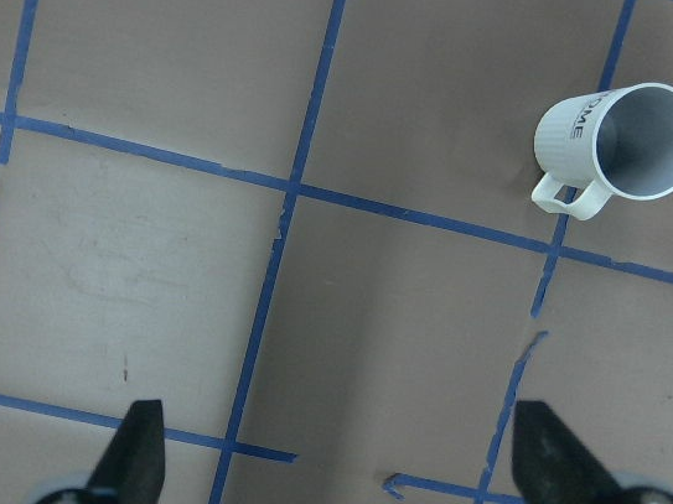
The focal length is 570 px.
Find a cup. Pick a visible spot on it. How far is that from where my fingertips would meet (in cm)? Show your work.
Where the fingertips would meet: pixel (334, 414), depth ≈ 16.0 cm
Cup: pixel (606, 144), depth ≈ 49.9 cm
Ahead = object depth − fingertip depth = 49.9 − 16.0 = 33.9 cm
Right of the fingertips ≈ 26.3 cm
Down from the fingertips ≈ -11.2 cm
Distance = √(ahead² + right² + down²) = √(33.9² + 26.3² + (-11.2)²) = 44.3 cm
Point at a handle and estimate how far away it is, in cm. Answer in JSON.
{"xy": [596, 195], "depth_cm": 41.7}
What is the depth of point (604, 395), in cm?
53.1
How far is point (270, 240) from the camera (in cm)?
49.6
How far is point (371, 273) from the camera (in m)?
0.504
